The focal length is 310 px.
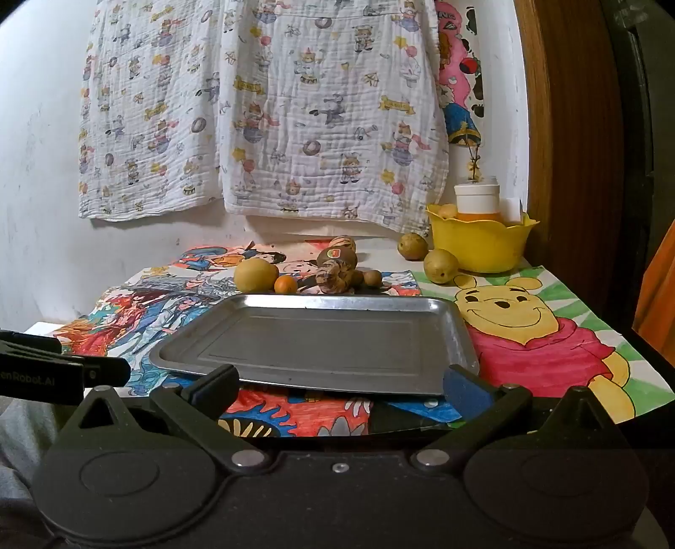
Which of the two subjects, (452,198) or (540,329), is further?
(452,198)

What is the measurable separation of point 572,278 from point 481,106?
0.406 m

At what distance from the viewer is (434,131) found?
539 mm

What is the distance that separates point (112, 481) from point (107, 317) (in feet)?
1.512

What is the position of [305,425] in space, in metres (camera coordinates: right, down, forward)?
(-0.025, 0.095, 0.208)

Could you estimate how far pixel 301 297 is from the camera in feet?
1.357

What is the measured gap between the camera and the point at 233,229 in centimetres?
69.1

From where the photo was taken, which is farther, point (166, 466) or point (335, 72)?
point (335, 72)

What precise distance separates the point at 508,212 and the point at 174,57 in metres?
0.827

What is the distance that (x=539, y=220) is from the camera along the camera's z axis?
50.7 centimetres

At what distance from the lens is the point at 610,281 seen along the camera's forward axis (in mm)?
505

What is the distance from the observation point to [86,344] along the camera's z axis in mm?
313

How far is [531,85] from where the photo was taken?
43.8cm

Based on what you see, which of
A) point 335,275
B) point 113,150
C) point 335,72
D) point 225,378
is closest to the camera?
point 225,378

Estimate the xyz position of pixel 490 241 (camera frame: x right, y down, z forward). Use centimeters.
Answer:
(23.5, -7.8, 45.7)

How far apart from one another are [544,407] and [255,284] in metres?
0.410

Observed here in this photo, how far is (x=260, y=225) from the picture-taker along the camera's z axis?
66.5cm

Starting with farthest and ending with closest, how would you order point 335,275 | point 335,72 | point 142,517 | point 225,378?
point 335,72 > point 335,275 > point 225,378 > point 142,517

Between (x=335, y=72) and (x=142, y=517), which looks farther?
(x=335, y=72)

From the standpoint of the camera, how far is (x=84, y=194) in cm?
65.5

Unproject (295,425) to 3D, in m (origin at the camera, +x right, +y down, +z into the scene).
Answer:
(-0.033, 0.096, 0.209)

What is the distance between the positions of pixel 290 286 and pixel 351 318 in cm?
11.0

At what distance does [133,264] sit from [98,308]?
1.339ft
